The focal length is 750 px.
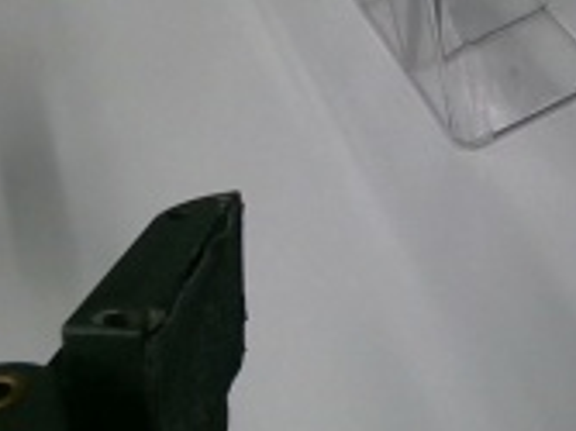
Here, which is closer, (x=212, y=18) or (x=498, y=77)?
(x=498, y=77)

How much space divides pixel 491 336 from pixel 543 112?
0.274 feet

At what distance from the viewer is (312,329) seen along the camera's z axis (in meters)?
0.233

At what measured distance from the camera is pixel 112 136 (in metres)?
0.299

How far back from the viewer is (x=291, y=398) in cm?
22.3

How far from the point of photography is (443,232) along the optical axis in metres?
0.236

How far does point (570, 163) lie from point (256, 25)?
14.2cm

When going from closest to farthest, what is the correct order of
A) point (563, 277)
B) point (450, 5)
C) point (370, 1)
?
point (450, 5) < point (563, 277) < point (370, 1)

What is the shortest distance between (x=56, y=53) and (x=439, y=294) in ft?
0.669

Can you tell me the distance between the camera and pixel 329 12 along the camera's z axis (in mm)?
302

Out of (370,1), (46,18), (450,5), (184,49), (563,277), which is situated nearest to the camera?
(450,5)

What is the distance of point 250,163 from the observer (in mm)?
273

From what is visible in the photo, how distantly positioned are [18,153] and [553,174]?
205mm

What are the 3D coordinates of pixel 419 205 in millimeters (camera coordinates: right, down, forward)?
(44, -3, 244)

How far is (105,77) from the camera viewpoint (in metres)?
0.318

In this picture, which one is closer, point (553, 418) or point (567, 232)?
point (553, 418)

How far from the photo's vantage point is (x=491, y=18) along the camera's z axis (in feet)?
0.669

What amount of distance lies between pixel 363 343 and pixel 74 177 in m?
0.134

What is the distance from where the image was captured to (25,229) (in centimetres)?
28.7

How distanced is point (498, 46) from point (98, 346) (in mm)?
176

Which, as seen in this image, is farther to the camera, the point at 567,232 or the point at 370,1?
the point at 370,1

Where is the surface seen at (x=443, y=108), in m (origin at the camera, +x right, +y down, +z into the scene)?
(0.052, -0.036, 0.245)

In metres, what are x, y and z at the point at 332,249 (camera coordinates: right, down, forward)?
(0.015, 0.011, 0.245)
